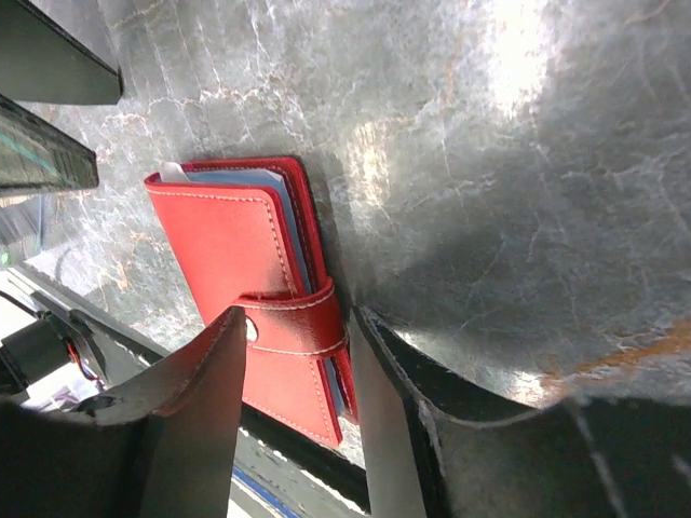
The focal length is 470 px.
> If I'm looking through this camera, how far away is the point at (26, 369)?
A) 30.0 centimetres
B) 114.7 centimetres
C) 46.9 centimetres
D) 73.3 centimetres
C) 46.9 centimetres
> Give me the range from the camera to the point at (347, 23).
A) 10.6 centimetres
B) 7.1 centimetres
A) 10.6 centimetres
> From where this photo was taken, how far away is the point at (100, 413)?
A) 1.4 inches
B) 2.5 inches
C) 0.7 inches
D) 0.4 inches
B) 2.5 inches
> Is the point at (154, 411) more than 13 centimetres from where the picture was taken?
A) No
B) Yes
A) No
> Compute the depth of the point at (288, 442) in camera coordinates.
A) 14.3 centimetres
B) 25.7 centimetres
B) 25.7 centimetres
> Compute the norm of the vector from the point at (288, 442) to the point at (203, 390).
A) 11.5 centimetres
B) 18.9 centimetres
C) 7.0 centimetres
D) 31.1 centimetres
B) 18.9 centimetres
